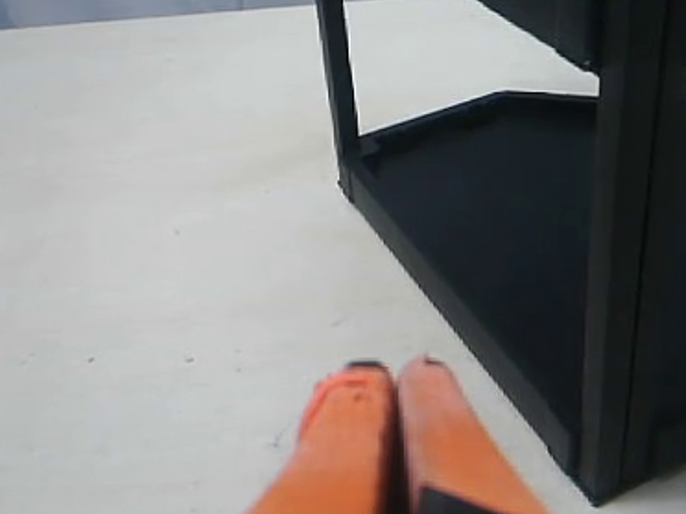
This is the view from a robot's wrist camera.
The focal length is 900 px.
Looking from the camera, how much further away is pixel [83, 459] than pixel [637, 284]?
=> 9.7 cm farther.
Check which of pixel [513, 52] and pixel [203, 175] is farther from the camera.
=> Pixel [513, 52].
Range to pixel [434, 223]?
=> Its depth is about 43.3 cm.
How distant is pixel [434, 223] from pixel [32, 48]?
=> Roughly 40.7 cm in a straight line.
